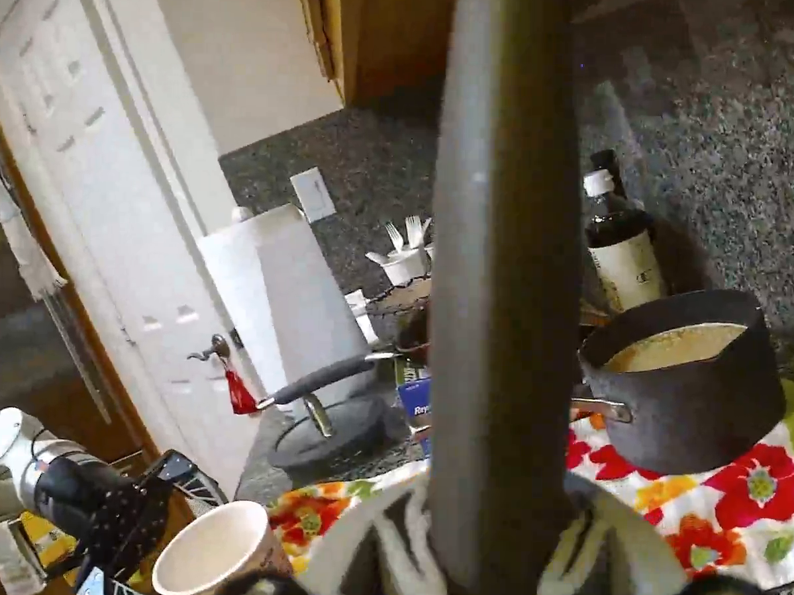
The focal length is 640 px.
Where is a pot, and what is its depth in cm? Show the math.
Location: (696, 413)
Opposite edges: (616, 403), (774, 360)
Size in the image = √((774 − 616)² + (403 − 360)²) = 164 px
Real size ≈ 12.5 cm
Distance from the camera = focal length × real size / size in the image = 640 × 12.5 / 164 = 48.8 cm
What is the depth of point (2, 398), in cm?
206.3
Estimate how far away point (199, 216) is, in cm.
156.6
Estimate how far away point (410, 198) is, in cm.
152.4
